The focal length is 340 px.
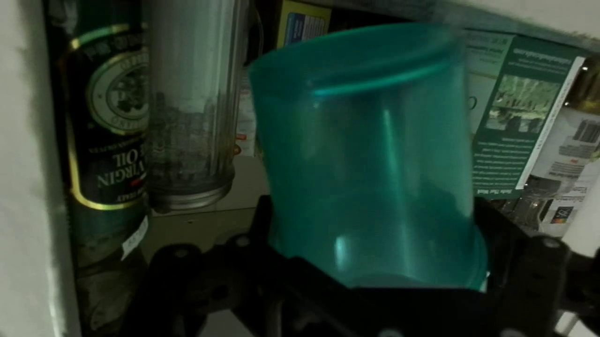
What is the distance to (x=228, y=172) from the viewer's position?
0.231m

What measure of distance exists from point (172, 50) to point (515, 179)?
0.245 meters

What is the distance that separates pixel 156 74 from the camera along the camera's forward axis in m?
0.176

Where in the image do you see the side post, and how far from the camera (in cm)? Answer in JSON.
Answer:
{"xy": [23, 164], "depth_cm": 6.7}

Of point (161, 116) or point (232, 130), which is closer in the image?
point (161, 116)

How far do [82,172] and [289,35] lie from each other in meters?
0.225

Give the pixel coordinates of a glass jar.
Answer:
(192,93)

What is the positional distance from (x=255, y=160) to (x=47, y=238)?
0.391 metres

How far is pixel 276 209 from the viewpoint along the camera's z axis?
0.475ft

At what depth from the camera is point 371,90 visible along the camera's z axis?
0.375ft

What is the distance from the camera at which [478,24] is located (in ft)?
0.617

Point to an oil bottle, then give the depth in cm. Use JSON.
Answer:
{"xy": [107, 140], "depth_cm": 13.6}

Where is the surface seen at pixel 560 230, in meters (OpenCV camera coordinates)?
(0.257, 0.061, 0.343)

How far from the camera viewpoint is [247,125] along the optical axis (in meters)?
0.277

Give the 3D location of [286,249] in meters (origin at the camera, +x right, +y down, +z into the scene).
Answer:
(-0.007, 0.034, 0.145)

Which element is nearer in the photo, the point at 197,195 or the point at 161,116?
the point at 161,116

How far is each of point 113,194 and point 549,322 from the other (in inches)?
6.04

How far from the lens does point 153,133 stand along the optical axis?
190mm

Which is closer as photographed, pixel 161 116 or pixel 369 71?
pixel 369 71

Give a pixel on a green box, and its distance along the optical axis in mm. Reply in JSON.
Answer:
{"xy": [520, 112], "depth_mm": 225}

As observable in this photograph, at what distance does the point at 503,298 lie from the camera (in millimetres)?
80
